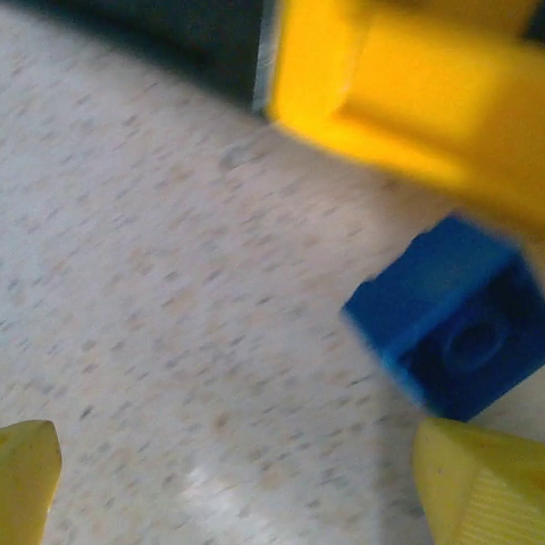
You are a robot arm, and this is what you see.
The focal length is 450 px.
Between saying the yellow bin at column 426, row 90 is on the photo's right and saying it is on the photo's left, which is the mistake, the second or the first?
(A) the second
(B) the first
A
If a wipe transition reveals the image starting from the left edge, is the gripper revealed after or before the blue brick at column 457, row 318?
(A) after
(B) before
B
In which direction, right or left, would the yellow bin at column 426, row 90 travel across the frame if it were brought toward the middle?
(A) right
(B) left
B
